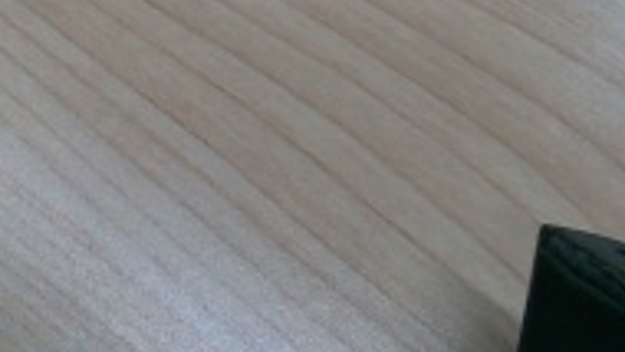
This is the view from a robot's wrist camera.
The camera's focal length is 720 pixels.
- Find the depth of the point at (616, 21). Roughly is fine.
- 15 cm
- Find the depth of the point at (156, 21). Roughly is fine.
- 13 cm
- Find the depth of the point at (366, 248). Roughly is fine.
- 11 cm
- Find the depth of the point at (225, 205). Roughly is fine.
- 11 cm
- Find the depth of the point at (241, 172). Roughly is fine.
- 12 cm
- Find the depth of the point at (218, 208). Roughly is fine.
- 11 cm
